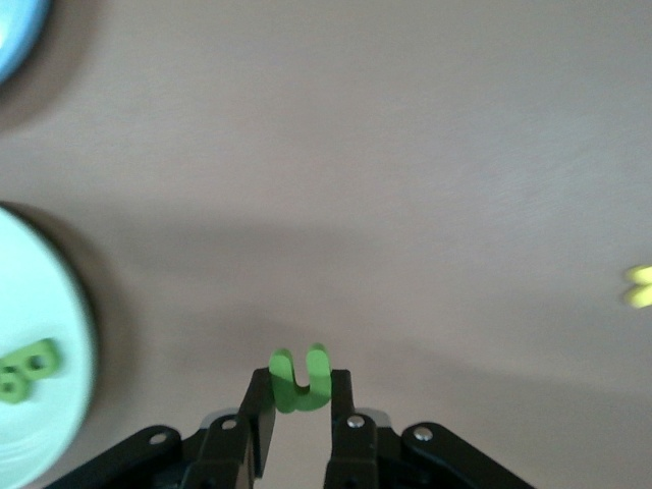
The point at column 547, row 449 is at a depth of 0.238 meters.
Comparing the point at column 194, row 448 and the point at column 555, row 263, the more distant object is the point at column 555, row 263.
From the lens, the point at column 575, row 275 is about 0.226 meters away.
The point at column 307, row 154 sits 0.233 meters from the camera.
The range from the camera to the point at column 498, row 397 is 0.237 meters.
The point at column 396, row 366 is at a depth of 0.241 meters.
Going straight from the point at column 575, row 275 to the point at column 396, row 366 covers 0.117 meters.
